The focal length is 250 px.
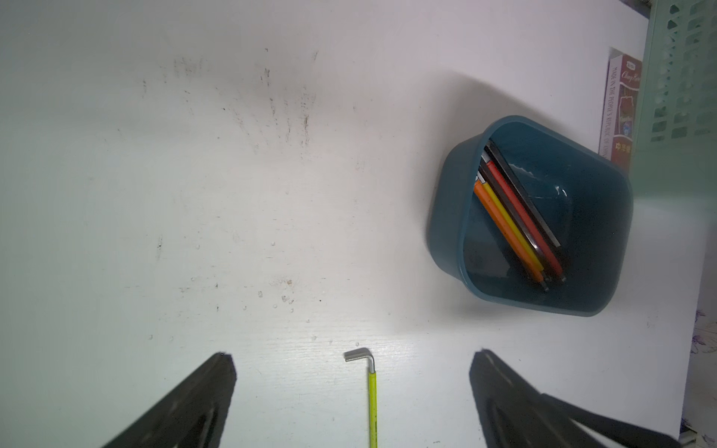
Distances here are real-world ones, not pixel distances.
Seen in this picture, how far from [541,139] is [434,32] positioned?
0.155 metres

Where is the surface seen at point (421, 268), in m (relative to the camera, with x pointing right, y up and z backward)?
(0.075, -0.050, -0.286)

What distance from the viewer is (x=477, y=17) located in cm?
28.9

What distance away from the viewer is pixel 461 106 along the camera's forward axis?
0.290 metres

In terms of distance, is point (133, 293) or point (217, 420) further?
point (133, 293)

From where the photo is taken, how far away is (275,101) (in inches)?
8.86

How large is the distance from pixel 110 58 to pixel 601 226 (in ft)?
1.706

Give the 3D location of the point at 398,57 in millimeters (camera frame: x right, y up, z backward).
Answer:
(46, 159, -261)

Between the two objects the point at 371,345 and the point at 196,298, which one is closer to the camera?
the point at 196,298

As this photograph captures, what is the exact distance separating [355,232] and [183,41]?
209 millimetres

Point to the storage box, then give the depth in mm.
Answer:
[450,217], 243 mm

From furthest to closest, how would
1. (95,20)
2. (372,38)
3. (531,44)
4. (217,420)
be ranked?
(531,44) > (372,38) > (95,20) > (217,420)

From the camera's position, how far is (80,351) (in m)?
0.193

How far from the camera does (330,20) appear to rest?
23.6 cm

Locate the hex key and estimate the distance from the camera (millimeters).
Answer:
(372, 403), 273 millimeters

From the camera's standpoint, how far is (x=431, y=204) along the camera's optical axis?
28.4 centimetres

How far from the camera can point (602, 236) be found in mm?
310

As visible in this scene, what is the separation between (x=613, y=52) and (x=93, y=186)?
63.9cm

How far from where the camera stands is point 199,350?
0.719 ft
